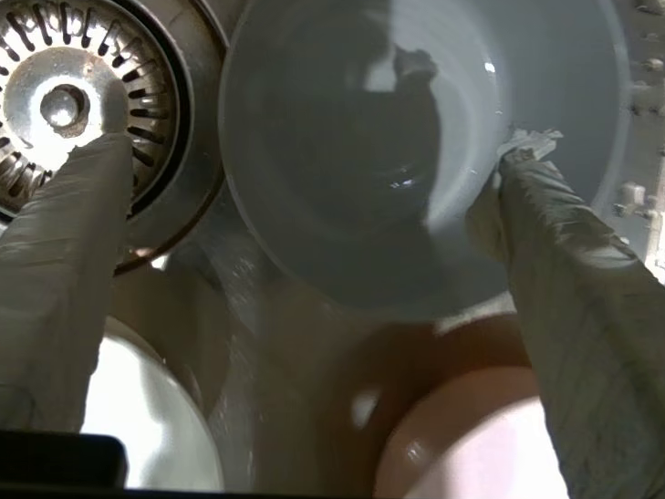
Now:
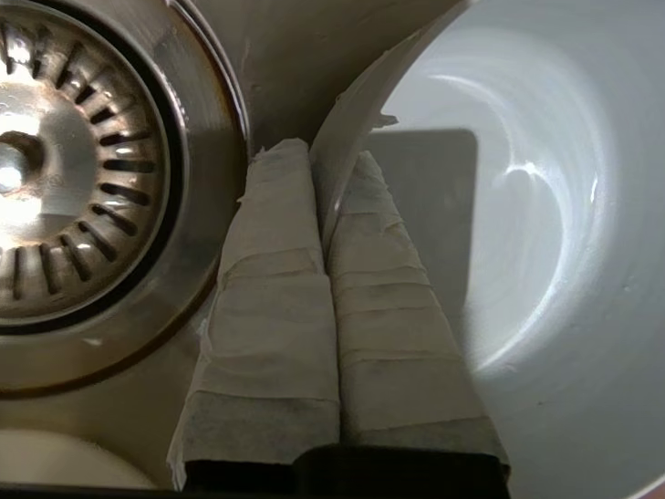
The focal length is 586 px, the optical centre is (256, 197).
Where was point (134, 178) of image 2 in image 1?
[153, 122]
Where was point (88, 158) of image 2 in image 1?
[121, 107]
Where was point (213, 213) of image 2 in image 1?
[212, 150]
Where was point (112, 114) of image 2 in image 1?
[139, 75]
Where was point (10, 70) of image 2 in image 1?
[66, 40]
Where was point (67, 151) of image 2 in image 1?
[104, 102]
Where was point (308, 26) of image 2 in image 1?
[284, 13]
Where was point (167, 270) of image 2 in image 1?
[176, 192]
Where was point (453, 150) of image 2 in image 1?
[396, 109]
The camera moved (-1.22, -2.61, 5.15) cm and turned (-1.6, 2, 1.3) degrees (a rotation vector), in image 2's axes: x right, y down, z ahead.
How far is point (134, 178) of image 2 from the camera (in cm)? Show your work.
Same point in image 1: (153, 122)
Lens distortion: small
Corrected for the turn = (153, 122) rotated by (1.6, -2, -1.3) degrees = (129, 107)
Parallax in y = 107 − 178 = -71 px
Pixels from centre = 107 − 197 = -90 px
Depth = (focal length × move down − pixels from centre × move ahead) ÷ parallax = (586 × (-2.61) − (-90) × 5.15) ÷ (-71) = (-1529.46 − (-463.5)) ÷ (-71) = -1065.96 ÷ (-71) = 15.0 cm
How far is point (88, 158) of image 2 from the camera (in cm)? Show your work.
Same point in image 1: (121, 107)
Lens distortion: small
Corrected for the turn = (121, 107) rotated by (1.6, -2, -1.3) degrees = (96, 93)
Parallax in y = 93 − 158 = -65 px
Pixels from centre = 93 − 197 = -104 px
Depth = (focal length × move down − pixels from centre × move ahead) ÷ parallax = (586 × (-2.61) − (-104) × 5.15) ÷ (-65) = (-1529.46 − (-535.6)) ÷ (-65) = -993.86 ÷ (-65) = 15.3 cm
